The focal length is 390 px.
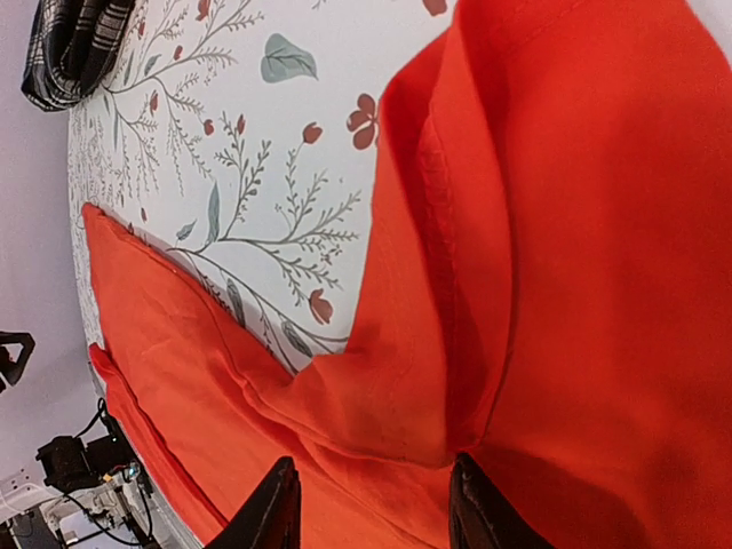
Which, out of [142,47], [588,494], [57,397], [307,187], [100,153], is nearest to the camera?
[588,494]

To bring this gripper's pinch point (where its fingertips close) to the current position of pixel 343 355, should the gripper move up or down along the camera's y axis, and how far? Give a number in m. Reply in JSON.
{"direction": "up", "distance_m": 0.029}

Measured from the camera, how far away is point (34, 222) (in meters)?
0.477

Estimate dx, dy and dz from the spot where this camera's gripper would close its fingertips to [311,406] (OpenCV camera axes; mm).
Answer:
(-18, -13, 16)

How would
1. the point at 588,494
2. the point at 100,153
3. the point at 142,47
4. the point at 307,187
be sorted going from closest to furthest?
the point at 588,494 < the point at 307,187 < the point at 142,47 < the point at 100,153

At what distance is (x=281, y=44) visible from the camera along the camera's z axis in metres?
0.116

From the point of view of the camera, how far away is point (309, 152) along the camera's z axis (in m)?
0.116

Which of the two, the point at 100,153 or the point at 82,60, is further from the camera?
the point at 100,153

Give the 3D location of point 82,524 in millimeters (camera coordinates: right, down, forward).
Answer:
(-2851, 2518, 2601)

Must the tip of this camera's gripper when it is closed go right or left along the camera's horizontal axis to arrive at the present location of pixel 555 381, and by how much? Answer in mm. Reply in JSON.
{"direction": "right", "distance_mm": 41}

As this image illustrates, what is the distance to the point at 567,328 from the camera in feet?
0.249

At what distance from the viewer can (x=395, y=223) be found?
0.090 metres

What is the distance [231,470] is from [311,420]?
0.464ft

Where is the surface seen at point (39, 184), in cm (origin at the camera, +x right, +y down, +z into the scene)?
(-53.1, -14.2, 46.5)

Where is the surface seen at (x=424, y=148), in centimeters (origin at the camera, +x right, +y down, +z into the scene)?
(1.3, -2.8, 8.4)

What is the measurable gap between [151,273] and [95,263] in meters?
0.216

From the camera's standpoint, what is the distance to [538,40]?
0.066m

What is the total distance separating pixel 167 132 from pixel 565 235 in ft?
0.655

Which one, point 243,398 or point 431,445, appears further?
point 243,398

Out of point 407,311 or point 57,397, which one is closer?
point 407,311

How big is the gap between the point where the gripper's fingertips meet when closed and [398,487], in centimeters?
1.9

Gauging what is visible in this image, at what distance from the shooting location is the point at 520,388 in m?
0.085

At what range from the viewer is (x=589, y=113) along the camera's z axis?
6.3cm

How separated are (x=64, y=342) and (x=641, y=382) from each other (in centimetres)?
81.7

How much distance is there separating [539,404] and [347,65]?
0.336 ft

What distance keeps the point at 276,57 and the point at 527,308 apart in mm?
112

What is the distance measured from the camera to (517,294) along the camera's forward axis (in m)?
0.082
